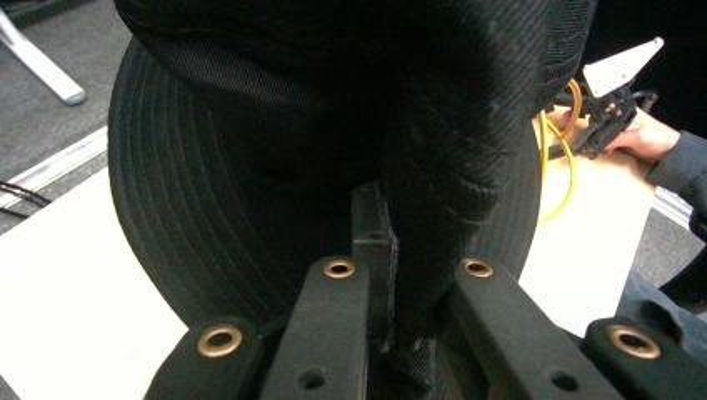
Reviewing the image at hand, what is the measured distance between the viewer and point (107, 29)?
147.4cm

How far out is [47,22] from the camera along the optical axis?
57.30 inches

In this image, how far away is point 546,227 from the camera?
0.49 m

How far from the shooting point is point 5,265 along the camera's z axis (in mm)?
384

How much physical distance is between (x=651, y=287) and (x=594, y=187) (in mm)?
171

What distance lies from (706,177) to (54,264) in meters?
0.83

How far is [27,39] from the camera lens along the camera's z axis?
4.401ft

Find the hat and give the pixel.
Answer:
[350, 125]

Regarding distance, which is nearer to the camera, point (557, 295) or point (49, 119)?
point (557, 295)

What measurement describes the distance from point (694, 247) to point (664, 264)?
0.551ft

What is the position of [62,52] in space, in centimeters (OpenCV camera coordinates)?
(-112.0, -57.0, 138.2)

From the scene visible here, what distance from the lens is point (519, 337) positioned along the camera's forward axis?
5.8cm

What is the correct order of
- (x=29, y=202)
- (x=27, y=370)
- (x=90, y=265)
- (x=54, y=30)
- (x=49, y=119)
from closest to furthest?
(x=27, y=370)
(x=90, y=265)
(x=29, y=202)
(x=49, y=119)
(x=54, y=30)

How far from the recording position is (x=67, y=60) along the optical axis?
136.5cm

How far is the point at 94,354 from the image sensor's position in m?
0.35

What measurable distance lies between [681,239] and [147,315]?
1.66 meters

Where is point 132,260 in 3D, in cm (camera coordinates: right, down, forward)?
(-24.8, 6.8, 40.3)

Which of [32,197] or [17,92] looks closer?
[32,197]
